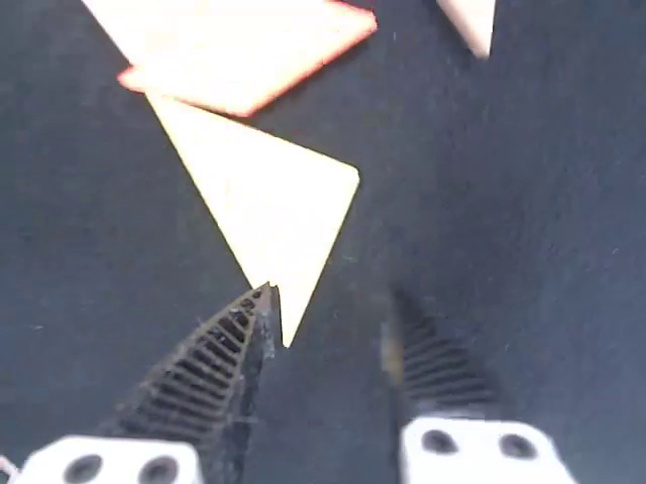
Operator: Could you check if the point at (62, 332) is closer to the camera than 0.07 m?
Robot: no
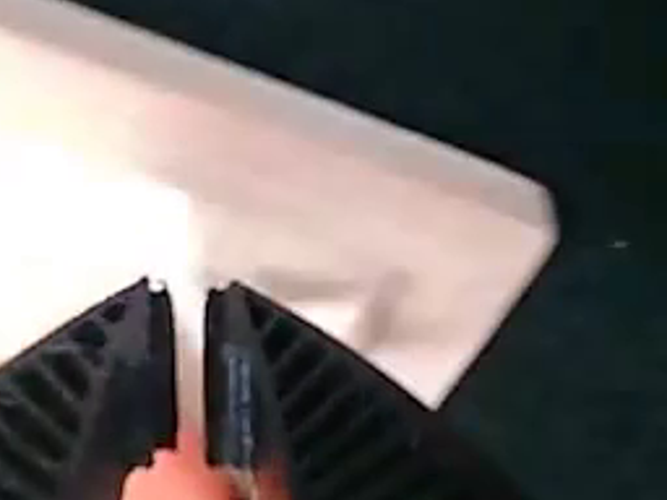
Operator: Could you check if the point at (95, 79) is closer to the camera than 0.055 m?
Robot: no
